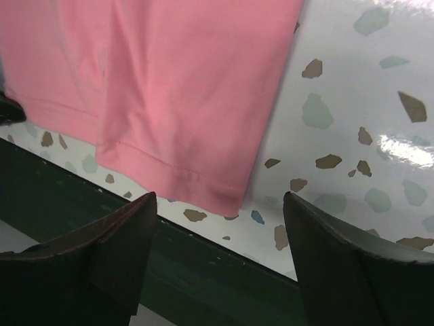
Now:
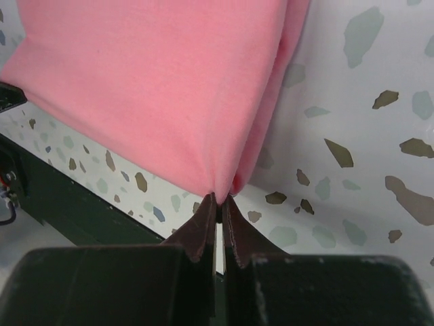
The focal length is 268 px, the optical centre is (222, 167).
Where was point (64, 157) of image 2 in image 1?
[36, 132]
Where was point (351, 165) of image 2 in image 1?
[424, 119]
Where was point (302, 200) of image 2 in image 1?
[360, 162]
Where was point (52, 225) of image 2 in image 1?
[4, 220]
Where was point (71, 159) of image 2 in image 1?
[46, 133]
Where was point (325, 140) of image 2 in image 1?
[399, 93]
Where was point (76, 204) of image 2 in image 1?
[47, 191]
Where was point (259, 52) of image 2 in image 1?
out of view
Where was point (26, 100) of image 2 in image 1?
moved
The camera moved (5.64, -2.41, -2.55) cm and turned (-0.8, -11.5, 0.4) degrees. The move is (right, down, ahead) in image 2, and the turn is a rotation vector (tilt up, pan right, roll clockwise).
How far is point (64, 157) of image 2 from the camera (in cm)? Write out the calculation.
Same point in image 1: (36, 132)
Lens distortion: small
Corrected for the turn = (36, 132) rotated by (0.8, 11.5, -0.4) degrees = (106, 133)
Parallax in x = 106 - 64 = 42 px
Pixels from centre = 106 - 222 = -116 px
Depth = (focal length * move right - pixels from centre * move ahead) / parallax = (268 * 5.64 - (-116) * (-2.55)) / 42 = (1511.52 - 295.8) / 42 = 1215.72 / 42 = 28.9 cm
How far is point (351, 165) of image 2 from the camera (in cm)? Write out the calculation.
Same point in image 1: (424, 119)
Lens distortion: small
Corrected for the turn = (424, 119) rotated by (0.8, 11.5, -0.4) degrees = (525, 103)
Parallax in x = 525 - 351 = 174 px
Pixels from centre = 525 - 222 = 303 px
Depth = (focal length * move right - pixels from centre * move ahead) / parallax = (268 * 5.64 - 303 * (-2.55)) / 174 = (1511.52 - (-772.65)) / 174 = 2284.17 / 174 = 13.1 cm
